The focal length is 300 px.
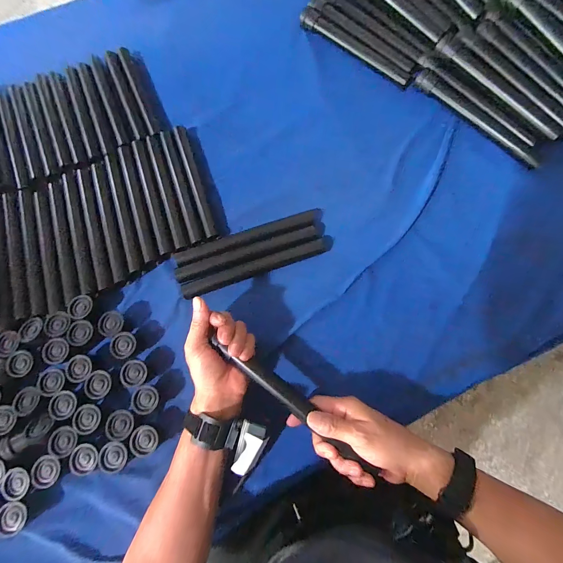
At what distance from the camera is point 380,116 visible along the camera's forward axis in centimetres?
53.4

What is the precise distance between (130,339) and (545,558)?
524 mm

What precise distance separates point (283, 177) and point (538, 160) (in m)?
0.422

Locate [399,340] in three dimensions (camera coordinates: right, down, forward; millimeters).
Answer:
(170, 85, 428)

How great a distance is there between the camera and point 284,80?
0.588m

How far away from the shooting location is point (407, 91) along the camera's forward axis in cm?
53.2

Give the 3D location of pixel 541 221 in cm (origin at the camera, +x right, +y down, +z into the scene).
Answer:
(40.2, -9.3, 45.9)

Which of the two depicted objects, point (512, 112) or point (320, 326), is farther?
point (512, 112)

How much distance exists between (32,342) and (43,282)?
0.097 metres

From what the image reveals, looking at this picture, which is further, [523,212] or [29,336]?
[523,212]

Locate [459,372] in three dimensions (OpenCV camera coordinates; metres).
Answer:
(0.252, 0.130, 0.420)

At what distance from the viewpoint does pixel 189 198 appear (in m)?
0.486

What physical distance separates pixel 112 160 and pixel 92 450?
449 millimetres

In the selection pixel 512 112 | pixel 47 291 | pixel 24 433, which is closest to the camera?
pixel 24 433

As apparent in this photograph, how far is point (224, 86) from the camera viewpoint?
22.66 inches

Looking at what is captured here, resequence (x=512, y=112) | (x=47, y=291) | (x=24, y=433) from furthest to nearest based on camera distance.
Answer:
1. (x=512, y=112)
2. (x=47, y=291)
3. (x=24, y=433)

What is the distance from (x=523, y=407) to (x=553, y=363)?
8.18 inches

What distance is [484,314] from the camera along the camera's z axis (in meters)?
0.437

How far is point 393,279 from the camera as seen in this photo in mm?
448

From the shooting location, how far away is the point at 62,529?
38.1 cm

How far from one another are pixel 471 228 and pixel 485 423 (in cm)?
95.0

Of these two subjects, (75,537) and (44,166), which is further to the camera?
(44,166)

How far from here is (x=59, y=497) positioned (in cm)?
38.8
